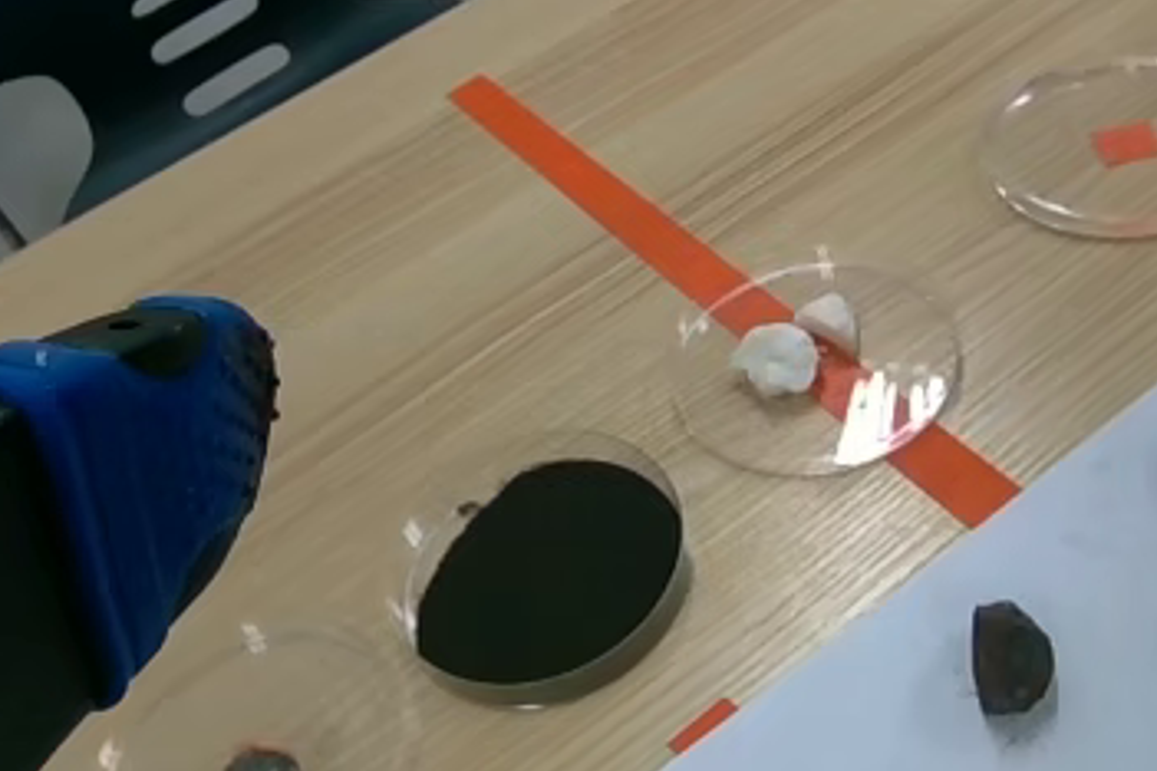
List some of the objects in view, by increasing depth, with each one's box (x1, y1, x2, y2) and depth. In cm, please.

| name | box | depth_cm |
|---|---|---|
| black rock | [972, 600, 1055, 718] | 31.1 |
| clear petri dish | [392, 432, 692, 708] | 37.5 |
| clear petri dish | [669, 260, 963, 478] | 39.5 |
| white rock | [732, 323, 817, 399] | 39.9 |
| white rock | [794, 293, 860, 356] | 41.0 |

